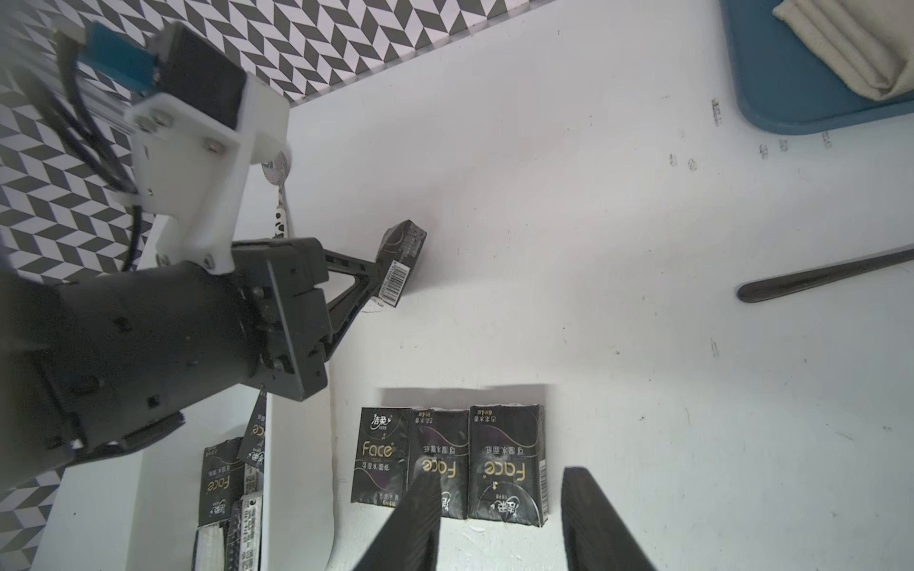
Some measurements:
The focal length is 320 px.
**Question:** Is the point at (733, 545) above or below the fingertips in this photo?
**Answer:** Below

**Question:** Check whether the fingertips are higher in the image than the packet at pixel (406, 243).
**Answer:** No

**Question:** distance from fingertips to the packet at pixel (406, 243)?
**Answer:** About 0.186 m

